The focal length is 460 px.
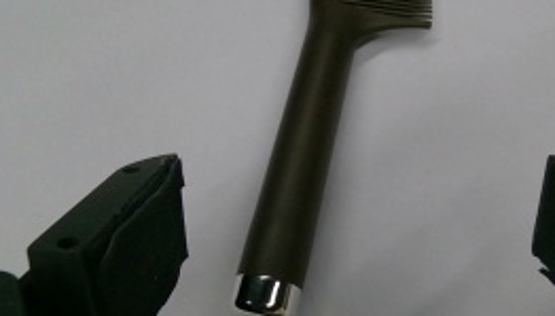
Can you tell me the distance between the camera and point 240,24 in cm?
18.9

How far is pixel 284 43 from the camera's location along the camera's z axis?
0.592 ft

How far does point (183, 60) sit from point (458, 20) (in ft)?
0.350

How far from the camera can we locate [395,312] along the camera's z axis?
0.416 feet

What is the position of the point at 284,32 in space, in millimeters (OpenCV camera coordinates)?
(4, -49, 183)

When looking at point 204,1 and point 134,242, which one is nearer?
point 134,242

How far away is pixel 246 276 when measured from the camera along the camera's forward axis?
0.120 metres

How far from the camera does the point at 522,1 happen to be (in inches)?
6.63

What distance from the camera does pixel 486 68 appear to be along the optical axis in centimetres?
15.8

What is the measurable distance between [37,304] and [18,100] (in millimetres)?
144

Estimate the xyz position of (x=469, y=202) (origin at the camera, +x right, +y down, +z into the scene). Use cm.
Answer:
(6.0, 1.4, 13.7)

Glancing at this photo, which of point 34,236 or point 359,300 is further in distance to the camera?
point 34,236

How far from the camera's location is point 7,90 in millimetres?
196

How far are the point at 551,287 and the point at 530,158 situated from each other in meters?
0.042

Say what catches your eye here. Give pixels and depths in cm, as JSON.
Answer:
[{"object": "comb", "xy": [303, 158], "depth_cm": 13.7}]

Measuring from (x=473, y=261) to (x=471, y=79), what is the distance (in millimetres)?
66

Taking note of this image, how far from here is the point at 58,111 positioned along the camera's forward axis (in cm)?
18.6

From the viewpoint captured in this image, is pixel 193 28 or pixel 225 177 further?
pixel 193 28
